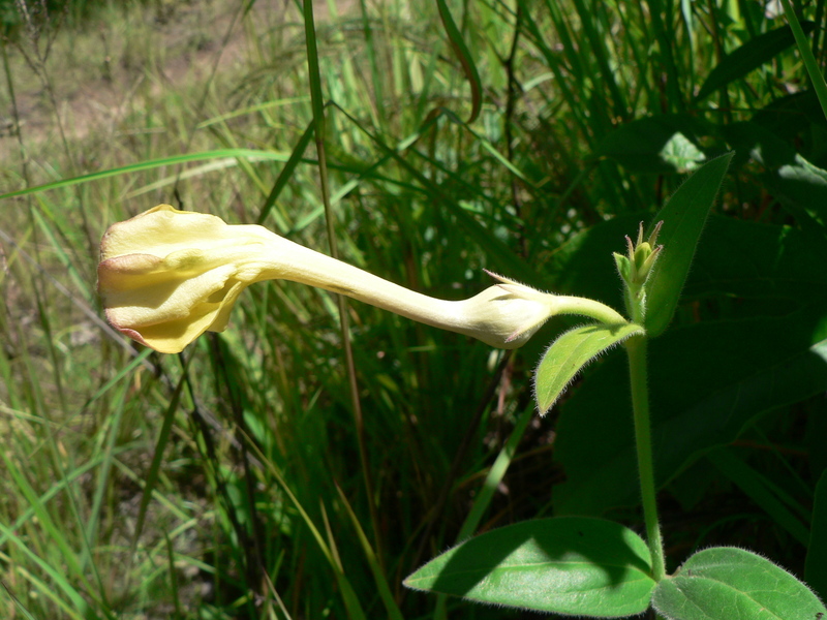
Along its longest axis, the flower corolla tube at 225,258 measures 6 centimetres.
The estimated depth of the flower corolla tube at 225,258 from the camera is 13 centimetres.
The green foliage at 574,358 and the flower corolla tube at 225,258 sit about 5 centimetres from each other.
